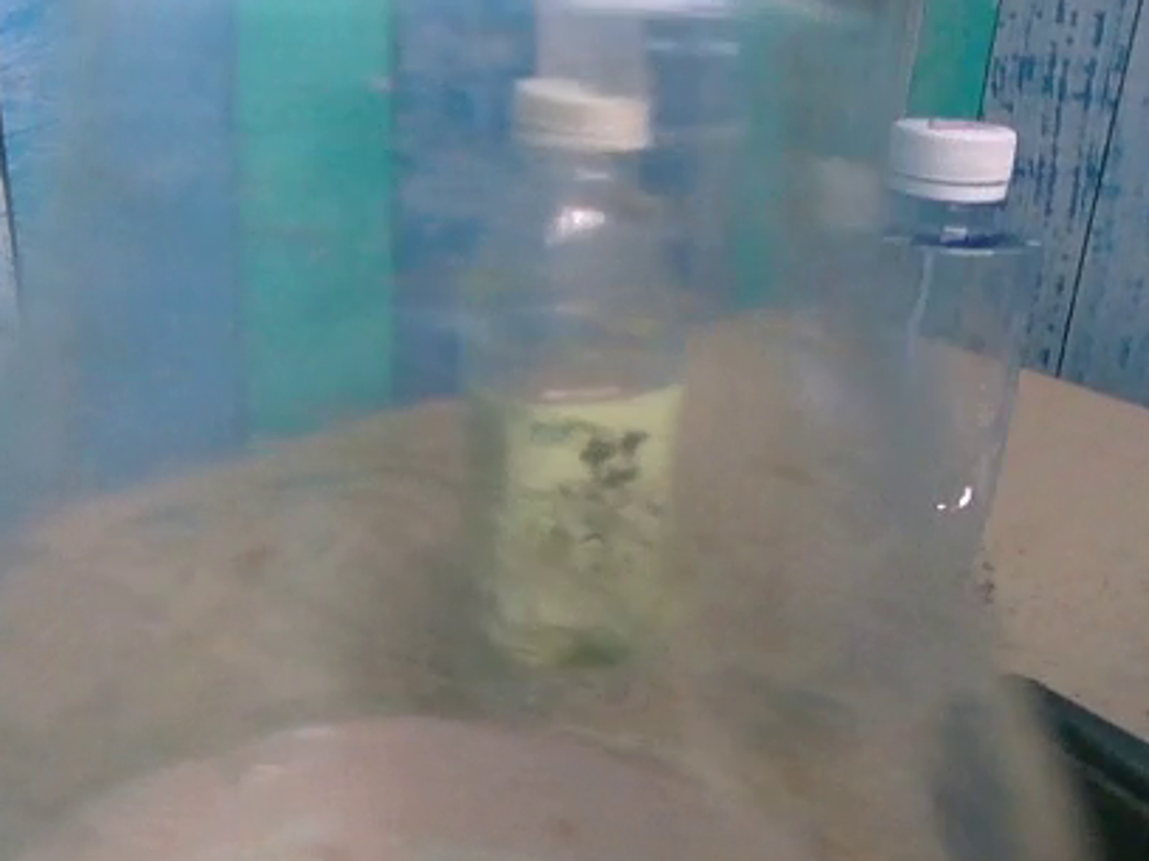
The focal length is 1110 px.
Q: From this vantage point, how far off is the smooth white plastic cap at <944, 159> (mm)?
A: 292 mm.
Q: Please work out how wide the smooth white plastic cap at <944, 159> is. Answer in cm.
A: 2.3 cm.
